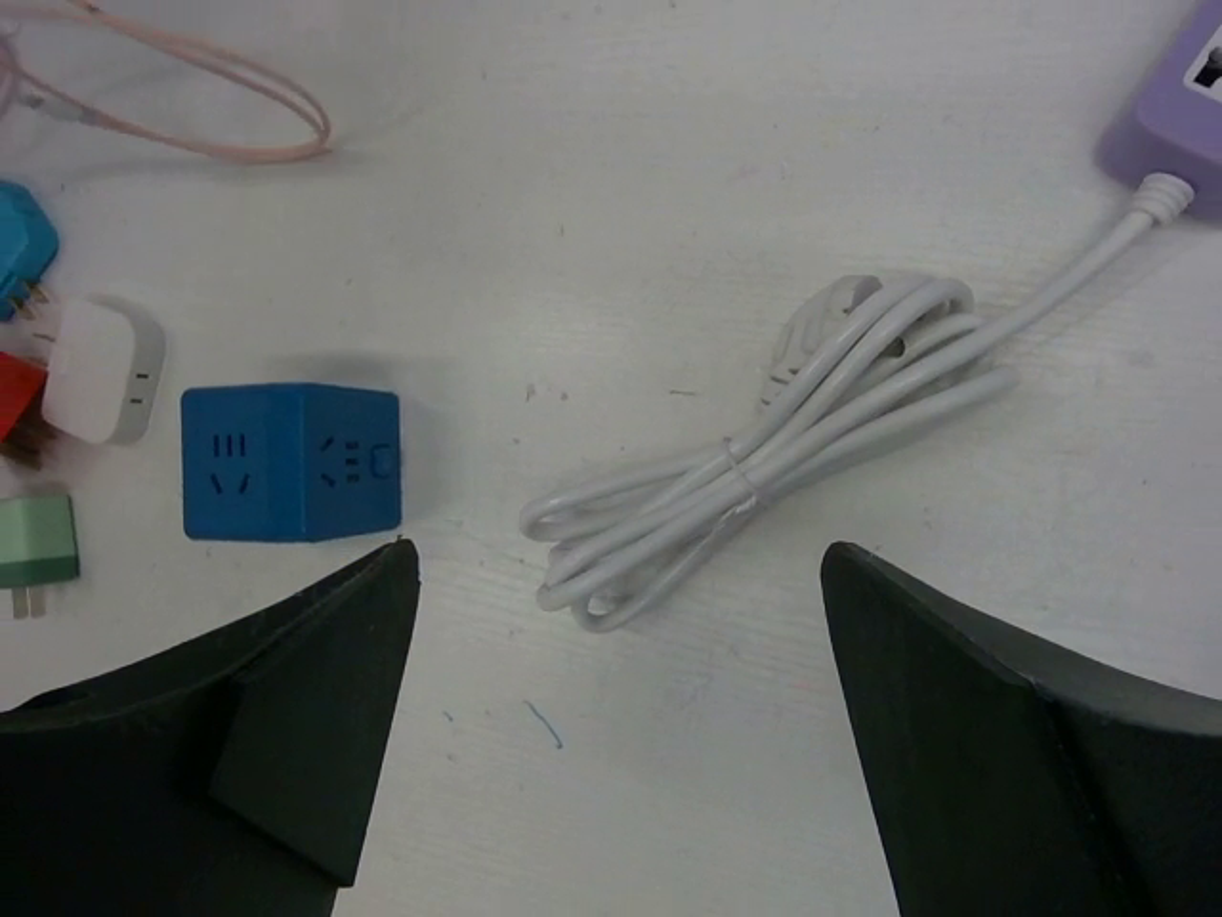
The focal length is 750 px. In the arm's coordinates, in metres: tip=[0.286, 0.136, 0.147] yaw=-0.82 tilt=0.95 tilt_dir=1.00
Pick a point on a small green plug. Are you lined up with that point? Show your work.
Small green plug: pixel (41, 554)
Going straight down, the gripper lands at: (737, 531)
Gap right in the image ≈ -0.343 m
Gap up in the image ≈ -0.018 m
Image right, in the arm's axes = (cos(yaw), sin(yaw)) = (cos(-0.82), sin(-0.82)) = (0.682, -0.731)
Image up, in the arm's axes = (-sin(yaw), cos(yaw)) = (0.731, 0.682)
Move = gap right × image right + gap up × image up = -0.343 × (0.682, -0.731) + (-0.018) × (0.731, 0.682) = (-0.247, 0.238) m
New position = tip + move = (0.286, 0.136) + (-0.247, 0.238) = (0.039, 0.374) m
Length of the move = √((-0.247)² + 0.238²) = 0.343 m
Lined up (within 0.02 m)? 0.343 ≥ 0.02, so no
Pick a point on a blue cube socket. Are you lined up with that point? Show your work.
Blue cube socket: pixel (287, 463)
Going straight down, the gripper lands at: (737, 531)
Gap right in the image ≈ -0.153 m
Gap up in the image ≈ 0.024 m
Image right, in the arm's axes = (cos(yaw), sin(yaw)) = (cos(-0.82), sin(-0.82)) = (0.682, -0.731)
Image up, in the arm's axes = (-sin(yaw), cos(yaw)) = (0.731, 0.682)
Move = gap right × image right + gap up × image up = -0.153 × (0.682, -0.731) + 0.024 × (0.731, 0.682) = (-0.087, 0.128) m
New position = tip + move = (0.286, 0.136) + (-0.087, 0.128) = (0.199, 0.264) m
Length of the move = √((-0.087)² + 0.128²) = 0.155 m
Lined up (within 0.02 m)? 0.155 ≥ 0.02, so no
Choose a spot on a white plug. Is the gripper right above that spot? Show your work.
White plug: pixel (107, 354)
Going straight down, the gripper lands at: (737, 531)
Gap right in the image ≈ -0.300 m
Gap up in the image ≈ 0.079 m
Image right, in the arm's axes = (cos(yaw), sin(yaw)) = (cos(-0.82), sin(-0.82)) = (0.682, -0.731)
Image up, in the arm's axes = (-sin(yaw), cos(yaw)) = (0.731, 0.682)
Move = gap right × image right + gap up × image up = -0.300 × (0.682, -0.731) + 0.079 × (0.731, 0.682) = (-0.147, 0.273) m
New position = tip + move = (0.286, 0.136) + (-0.147, 0.273) = (0.139, 0.409) m
Length of the move = √((-0.147)² + 0.273²) = 0.310 m
Lined up (within 0.02 m)? 0.310 ≥ 0.02, so no
